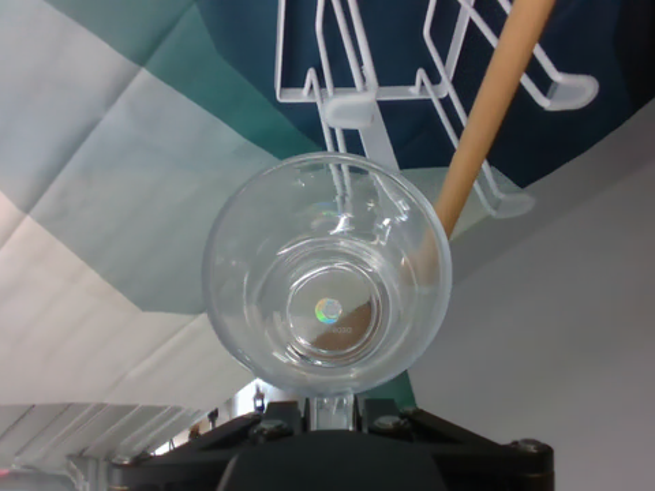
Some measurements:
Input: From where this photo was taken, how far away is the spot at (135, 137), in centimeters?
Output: 46.9 centimeters
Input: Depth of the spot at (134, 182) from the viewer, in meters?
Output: 0.507 meters
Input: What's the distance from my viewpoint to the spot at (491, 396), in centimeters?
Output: 80.1 centimeters
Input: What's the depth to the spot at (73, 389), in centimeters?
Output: 76.3 centimeters
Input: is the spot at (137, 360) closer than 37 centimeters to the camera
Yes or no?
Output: No
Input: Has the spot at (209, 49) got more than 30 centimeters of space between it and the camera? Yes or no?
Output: Yes
